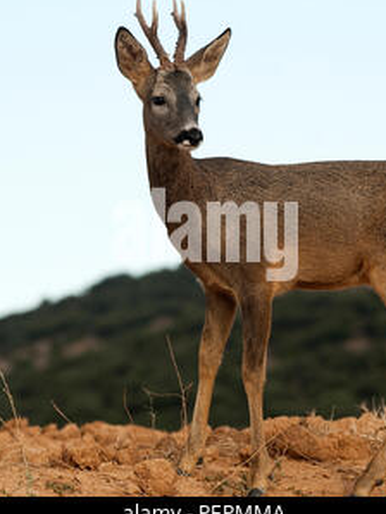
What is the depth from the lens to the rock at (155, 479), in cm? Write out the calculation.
Edges: (134, 476), (178, 476)
Real size across the line of sight ≈ 31.1 cm
Size in the image = 178 − 134 = 44 px
Focal length ≈ 980 px
Distance = focal length × real size ÷ size in the image = 980 × 31.1 ÷ 44 = 692.7 cm
